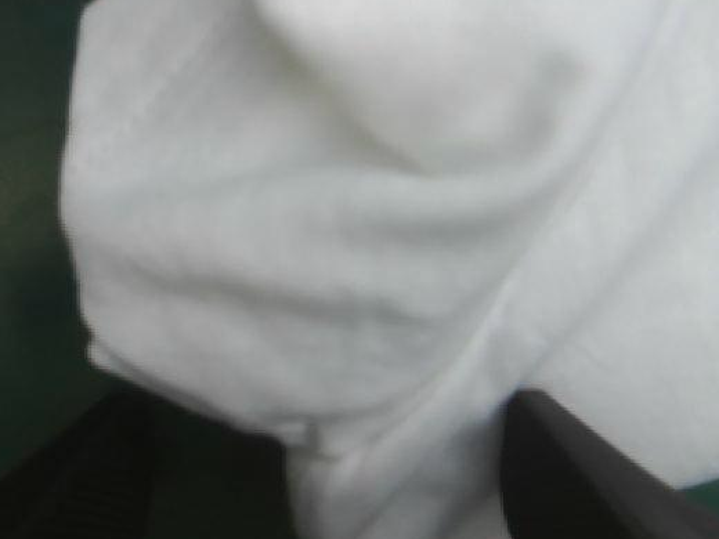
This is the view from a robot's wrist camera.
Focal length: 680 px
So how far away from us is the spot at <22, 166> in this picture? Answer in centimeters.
About 9.2 centimeters from the camera.

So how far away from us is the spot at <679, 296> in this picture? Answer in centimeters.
About 11.0 centimeters from the camera.

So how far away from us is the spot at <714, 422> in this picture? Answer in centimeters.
About 11.8 centimeters from the camera.

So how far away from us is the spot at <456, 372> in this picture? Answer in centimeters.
About 10.6 centimeters from the camera.

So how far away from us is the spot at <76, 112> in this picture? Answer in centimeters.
About 8.9 centimeters from the camera.

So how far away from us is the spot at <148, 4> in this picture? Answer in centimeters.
About 8.8 centimeters from the camera.

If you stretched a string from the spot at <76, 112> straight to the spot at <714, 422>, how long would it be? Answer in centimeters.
Somewhere around 11.1 centimeters.

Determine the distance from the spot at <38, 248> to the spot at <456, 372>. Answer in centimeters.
6.5 centimeters or so.

